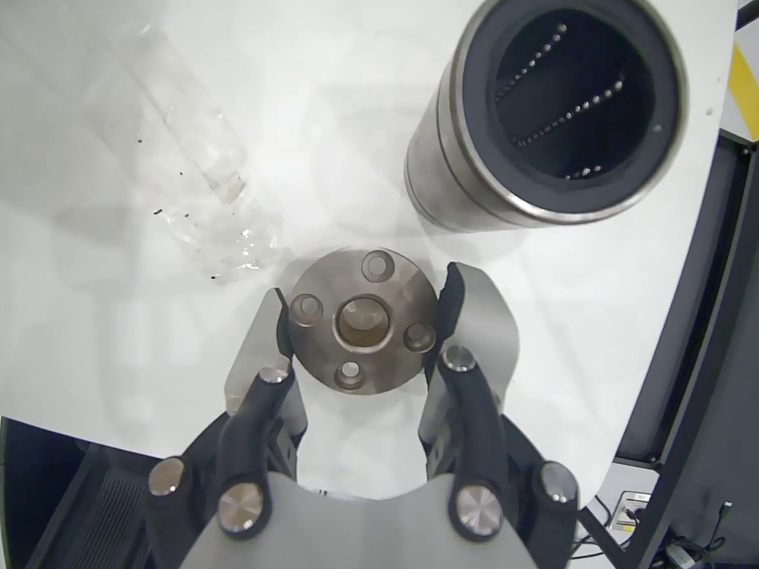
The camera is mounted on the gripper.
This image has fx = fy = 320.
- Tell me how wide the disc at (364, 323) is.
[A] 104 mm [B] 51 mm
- B
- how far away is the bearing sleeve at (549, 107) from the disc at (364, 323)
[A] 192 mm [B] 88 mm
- B
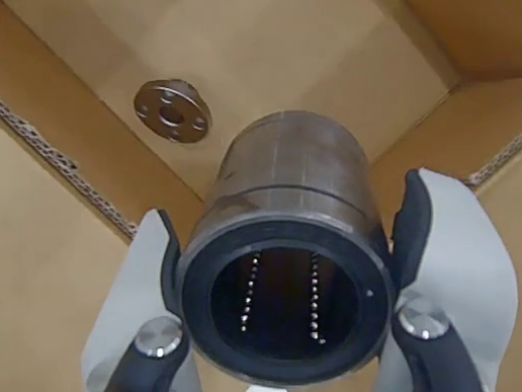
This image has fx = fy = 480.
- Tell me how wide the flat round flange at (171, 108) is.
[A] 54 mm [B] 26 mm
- A
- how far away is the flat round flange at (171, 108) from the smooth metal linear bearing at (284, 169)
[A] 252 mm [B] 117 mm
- A
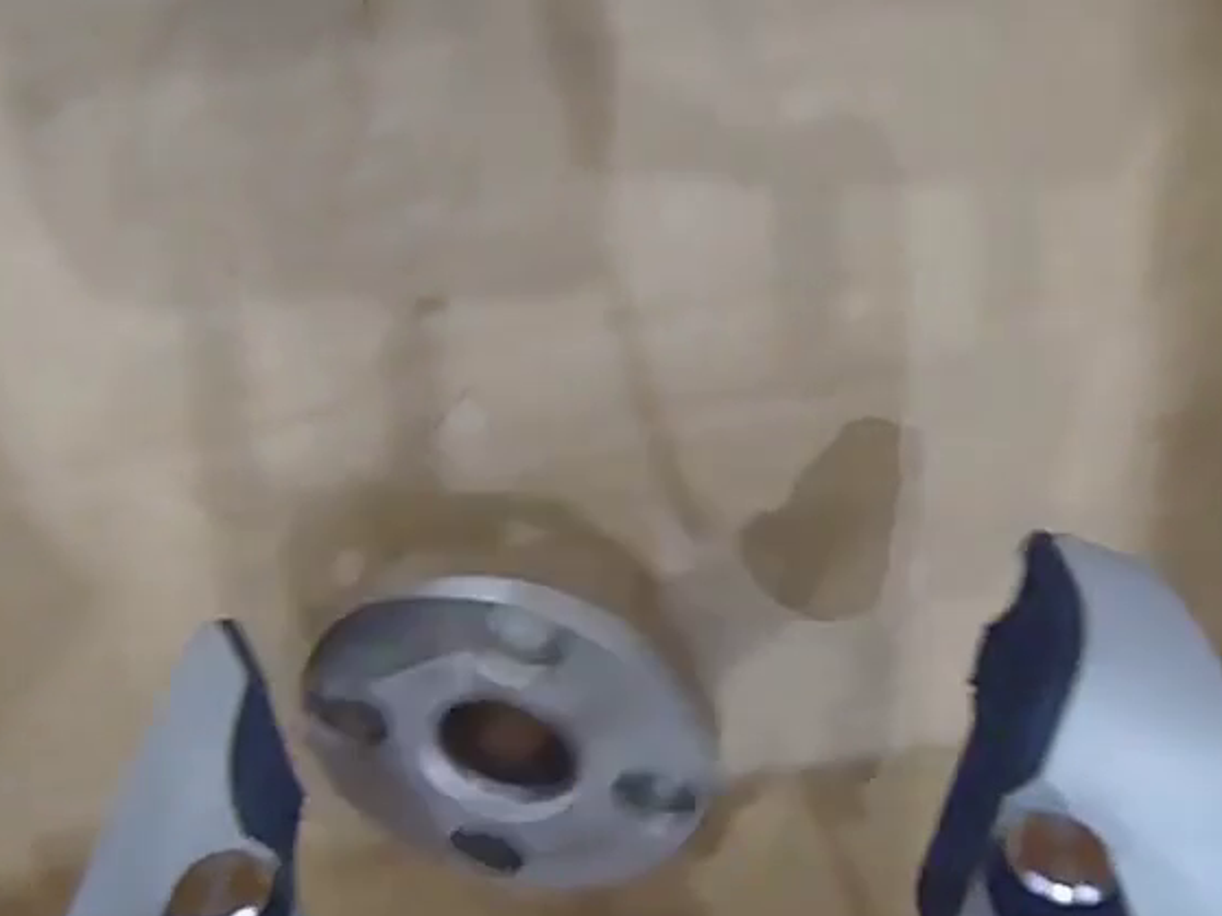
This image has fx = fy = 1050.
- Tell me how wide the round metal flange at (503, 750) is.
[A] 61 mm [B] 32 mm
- A
